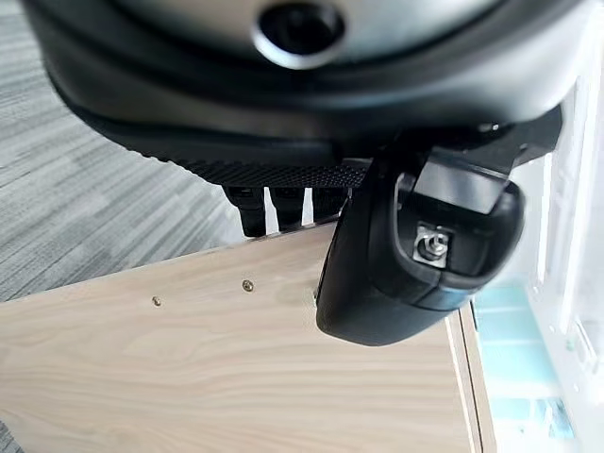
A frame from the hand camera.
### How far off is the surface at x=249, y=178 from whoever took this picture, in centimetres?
8.9

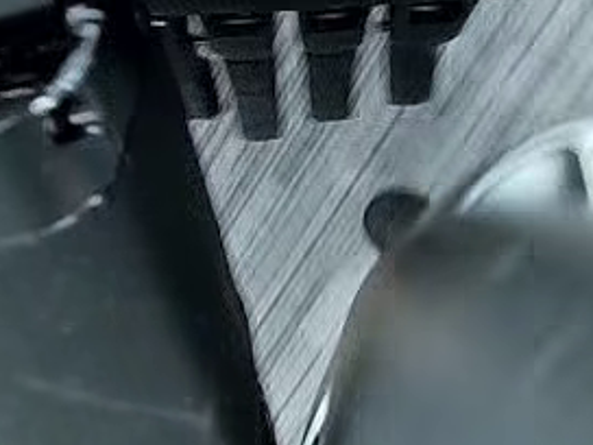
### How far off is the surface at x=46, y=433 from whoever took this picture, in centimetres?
6.2

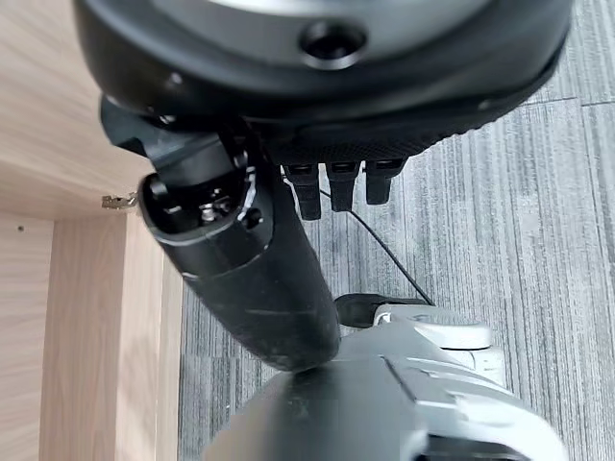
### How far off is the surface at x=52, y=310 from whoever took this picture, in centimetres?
61.9

